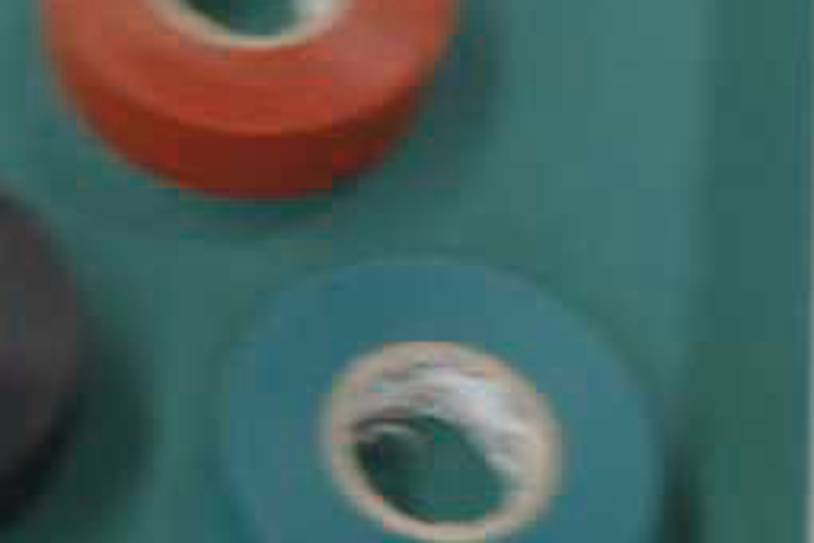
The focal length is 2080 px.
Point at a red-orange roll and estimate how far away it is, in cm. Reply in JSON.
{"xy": [225, 113], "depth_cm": 35.8}
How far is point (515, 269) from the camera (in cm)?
37.3
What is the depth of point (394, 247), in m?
0.37
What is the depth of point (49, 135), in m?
0.38
